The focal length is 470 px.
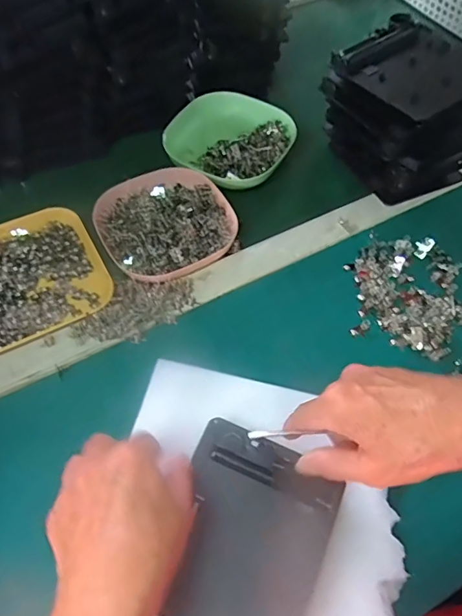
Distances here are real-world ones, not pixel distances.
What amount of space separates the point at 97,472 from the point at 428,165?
0.449 metres

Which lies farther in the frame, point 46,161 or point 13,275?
point 46,161

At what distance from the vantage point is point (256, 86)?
0.644 meters

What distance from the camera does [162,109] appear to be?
56.8 cm

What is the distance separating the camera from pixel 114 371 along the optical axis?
0.425 meters

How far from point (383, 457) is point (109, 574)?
0.160 meters

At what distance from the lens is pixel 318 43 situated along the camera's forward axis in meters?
0.726

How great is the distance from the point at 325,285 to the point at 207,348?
0.447 ft

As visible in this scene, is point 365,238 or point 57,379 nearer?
point 57,379

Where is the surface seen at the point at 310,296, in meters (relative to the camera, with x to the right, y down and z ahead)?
(0.079, -0.011, 0.465)

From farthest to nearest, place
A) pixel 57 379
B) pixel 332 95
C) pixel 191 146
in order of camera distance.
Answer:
pixel 191 146, pixel 332 95, pixel 57 379

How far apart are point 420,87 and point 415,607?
1.521 ft

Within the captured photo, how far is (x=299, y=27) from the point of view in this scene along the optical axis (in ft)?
2.469

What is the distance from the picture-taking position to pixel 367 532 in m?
0.341

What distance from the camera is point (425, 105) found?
43.4cm

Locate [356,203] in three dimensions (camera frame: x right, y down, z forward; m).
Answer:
(0.143, -0.120, 0.536)

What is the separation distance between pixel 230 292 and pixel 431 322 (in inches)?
7.70

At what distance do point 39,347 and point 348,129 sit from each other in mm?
399

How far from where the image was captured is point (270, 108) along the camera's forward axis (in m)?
0.583

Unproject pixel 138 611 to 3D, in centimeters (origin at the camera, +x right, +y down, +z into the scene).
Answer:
(-4.4, 14.4, 22.2)

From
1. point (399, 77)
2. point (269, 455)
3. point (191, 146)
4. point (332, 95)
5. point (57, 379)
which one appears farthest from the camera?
point (191, 146)

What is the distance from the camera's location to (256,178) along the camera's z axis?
1.745ft

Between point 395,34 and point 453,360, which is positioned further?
point 395,34
